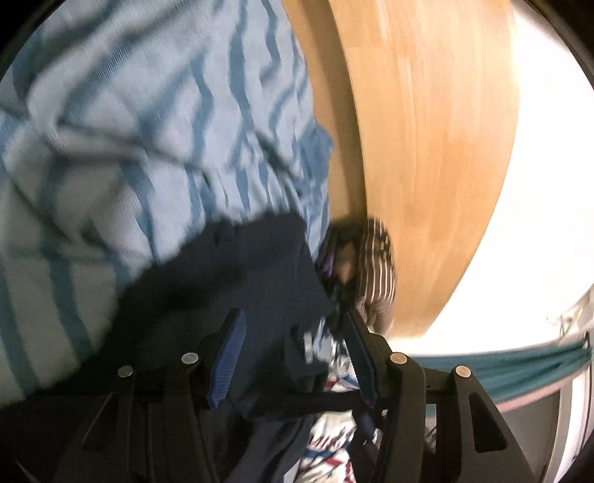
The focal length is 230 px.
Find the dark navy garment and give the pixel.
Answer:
[230, 268]

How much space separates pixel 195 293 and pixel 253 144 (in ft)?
0.51

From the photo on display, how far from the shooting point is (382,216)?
20.08 inches

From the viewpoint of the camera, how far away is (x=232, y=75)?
0.15 m

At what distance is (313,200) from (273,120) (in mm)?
206

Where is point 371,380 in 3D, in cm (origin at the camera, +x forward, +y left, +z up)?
(7.2, -2.9, -4.7)

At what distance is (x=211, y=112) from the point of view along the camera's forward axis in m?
0.14

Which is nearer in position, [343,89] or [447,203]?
[343,89]

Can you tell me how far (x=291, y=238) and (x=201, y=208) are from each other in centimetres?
13.5

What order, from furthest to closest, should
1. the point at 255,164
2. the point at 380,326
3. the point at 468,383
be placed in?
the point at 380,326
the point at 255,164
the point at 468,383

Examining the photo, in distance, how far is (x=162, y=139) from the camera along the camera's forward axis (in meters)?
0.11

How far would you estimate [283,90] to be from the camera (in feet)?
0.71

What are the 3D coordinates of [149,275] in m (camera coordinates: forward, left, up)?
(0.133, 0.098, -0.015)

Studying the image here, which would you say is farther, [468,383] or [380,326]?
[380,326]

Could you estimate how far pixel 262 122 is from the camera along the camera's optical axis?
8.12 inches

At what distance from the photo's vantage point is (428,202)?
452mm

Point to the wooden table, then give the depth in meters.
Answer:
[426, 148], 0.354 meters

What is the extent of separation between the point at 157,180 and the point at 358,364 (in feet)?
0.50

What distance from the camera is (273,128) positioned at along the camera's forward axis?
0.740 ft
